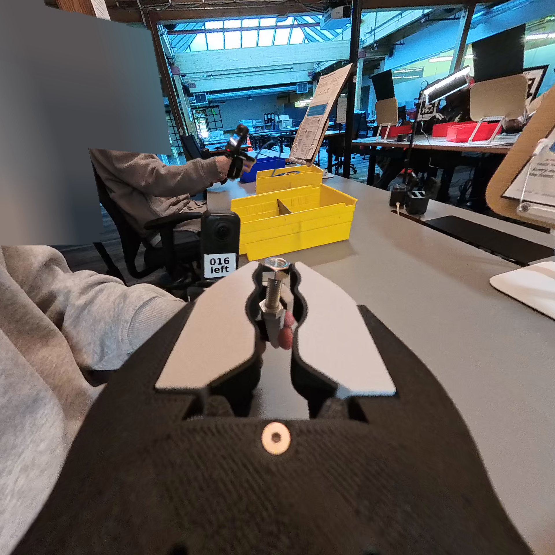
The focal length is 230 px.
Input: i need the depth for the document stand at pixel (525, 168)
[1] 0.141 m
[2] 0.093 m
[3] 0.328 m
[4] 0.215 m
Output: [3]
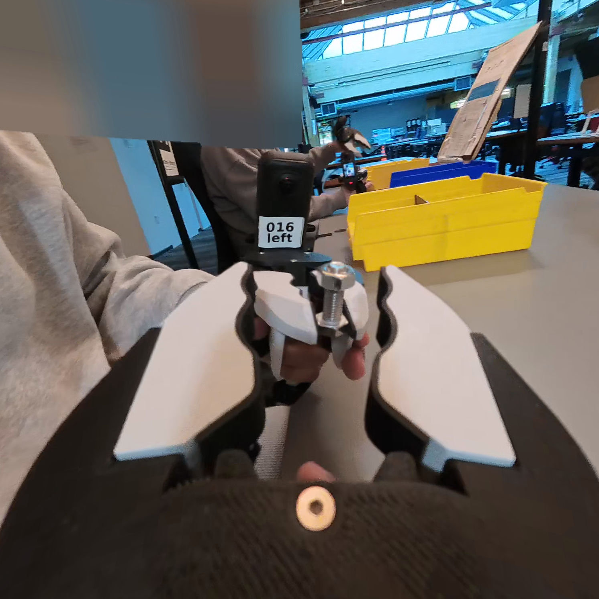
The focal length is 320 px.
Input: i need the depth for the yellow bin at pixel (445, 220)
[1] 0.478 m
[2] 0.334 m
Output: [1]
